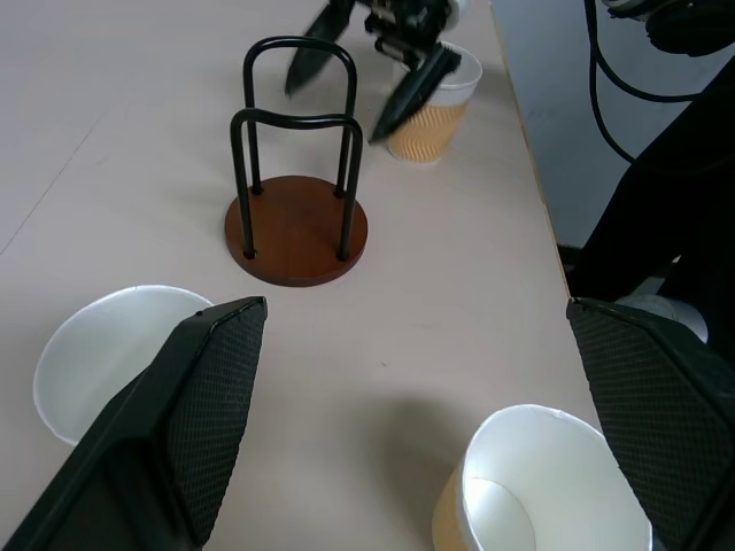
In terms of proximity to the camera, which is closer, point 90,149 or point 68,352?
point 68,352

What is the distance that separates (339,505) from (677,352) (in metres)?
0.210

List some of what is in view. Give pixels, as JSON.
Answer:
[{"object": "wire cup holder", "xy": [296, 219]}]

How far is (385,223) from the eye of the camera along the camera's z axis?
0.355 meters

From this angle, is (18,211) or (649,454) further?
(18,211)

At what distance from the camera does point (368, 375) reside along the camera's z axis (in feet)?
0.924

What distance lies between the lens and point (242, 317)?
88 mm

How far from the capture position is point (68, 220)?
12.45 inches

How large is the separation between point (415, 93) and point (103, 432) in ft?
0.860

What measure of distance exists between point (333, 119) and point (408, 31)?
0.354 ft

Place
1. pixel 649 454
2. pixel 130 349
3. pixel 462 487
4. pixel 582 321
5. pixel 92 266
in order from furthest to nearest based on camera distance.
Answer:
1. pixel 92 266
2. pixel 130 349
3. pixel 462 487
4. pixel 582 321
5. pixel 649 454

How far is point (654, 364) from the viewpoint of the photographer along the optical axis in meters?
0.073

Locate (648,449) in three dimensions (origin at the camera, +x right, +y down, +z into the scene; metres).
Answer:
(0.047, 0.029, 0.075)

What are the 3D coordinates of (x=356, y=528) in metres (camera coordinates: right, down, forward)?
(-0.006, 0.130, 0.232)

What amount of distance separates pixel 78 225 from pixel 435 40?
0.894 feet

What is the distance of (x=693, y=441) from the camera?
64mm

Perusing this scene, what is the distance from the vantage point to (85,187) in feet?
1.099

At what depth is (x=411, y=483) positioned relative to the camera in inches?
9.75
